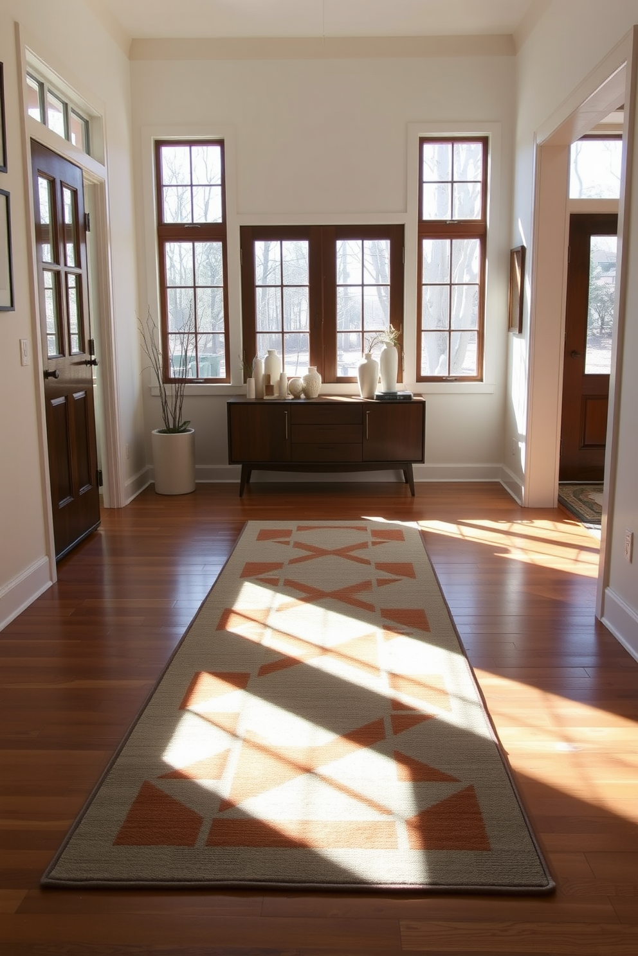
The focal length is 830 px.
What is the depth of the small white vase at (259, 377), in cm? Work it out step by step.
Opposite edges: (257, 356), (258, 398)
Real span ≈ 33.5 cm
Span in the image = √((258 - 257)² + (398 - 356)²) = 42 px
Distance from the camera = focal length × real span / span in the image = 830 × 33.5 / 42 = 662.0 cm
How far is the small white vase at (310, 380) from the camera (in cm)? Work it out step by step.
Opposite edges: (311, 366), (312, 398)
Real span ≈ 25.3 cm
Span in the image = √((312 - 311)² + (398 - 366)²) = 32 px
Distance from the camera = focal length × real span / span in the image = 830 × 25.3 / 32 = 656.2 cm
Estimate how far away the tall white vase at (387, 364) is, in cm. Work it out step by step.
Opposite edges: (388, 343), (388, 392)
Real span ≈ 38.4 cm
Span in the image = 392 - 343 = 49 px
Distance from the camera = focal length × real span / span in the image = 830 × 38.4 / 49 = 650.4 cm
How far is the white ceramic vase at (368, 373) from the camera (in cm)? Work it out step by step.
Opposite edges: (368, 352), (368, 399)
Real span ≈ 36.4 cm
Span in the image = 399 - 352 = 47 px
Distance from the camera = focal length × real span / span in the image = 830 × 36.4 / 47 = 642.8 cm
